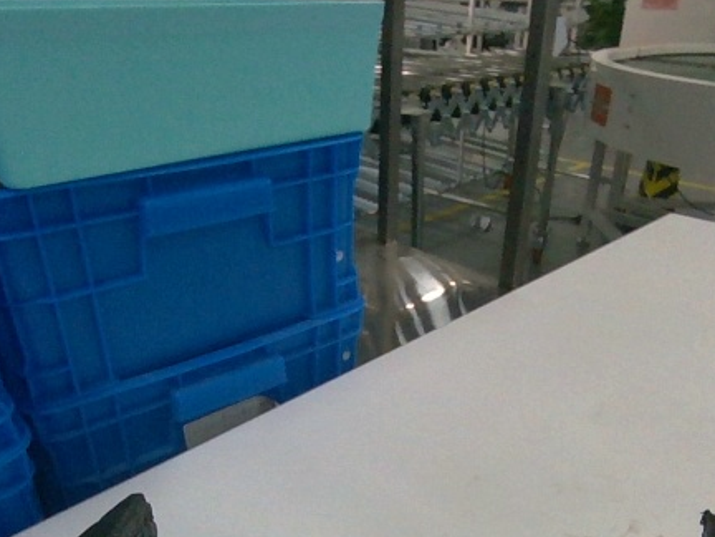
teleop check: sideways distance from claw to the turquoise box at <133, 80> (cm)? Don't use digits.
sixteen centimetres to the left
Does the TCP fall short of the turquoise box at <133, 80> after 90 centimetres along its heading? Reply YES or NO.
NO
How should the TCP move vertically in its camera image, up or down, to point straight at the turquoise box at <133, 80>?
up
